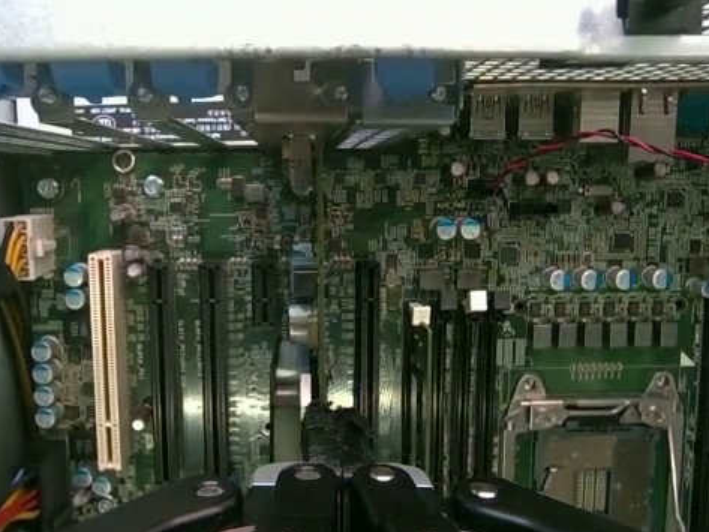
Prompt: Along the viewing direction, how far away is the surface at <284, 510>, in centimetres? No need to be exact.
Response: about 9 centimetres

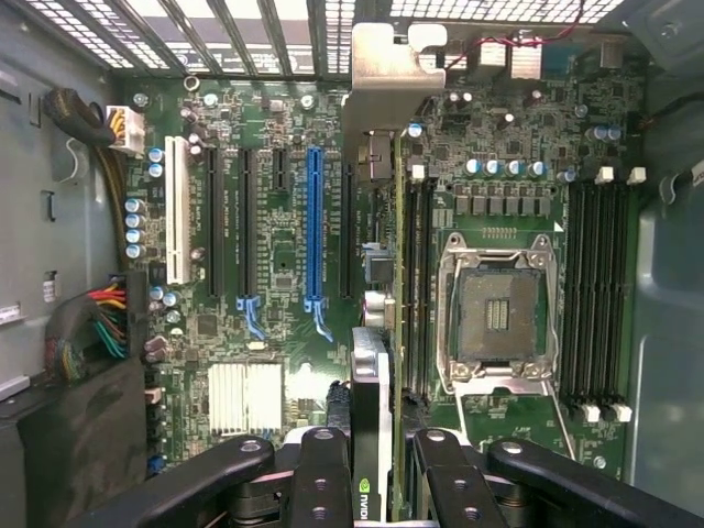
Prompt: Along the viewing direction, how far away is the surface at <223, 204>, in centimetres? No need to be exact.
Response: about 27 centimetres

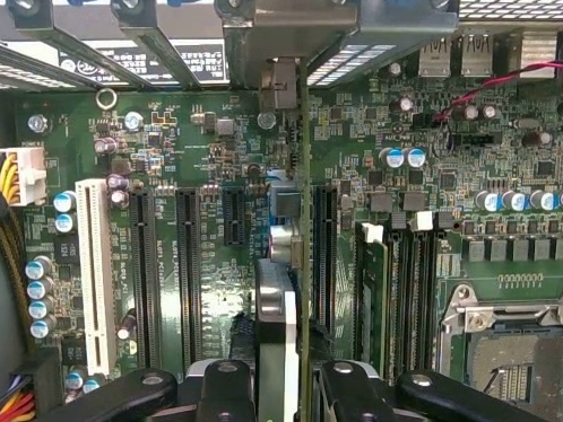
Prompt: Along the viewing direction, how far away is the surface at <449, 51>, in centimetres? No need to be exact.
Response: about 18 centimetres

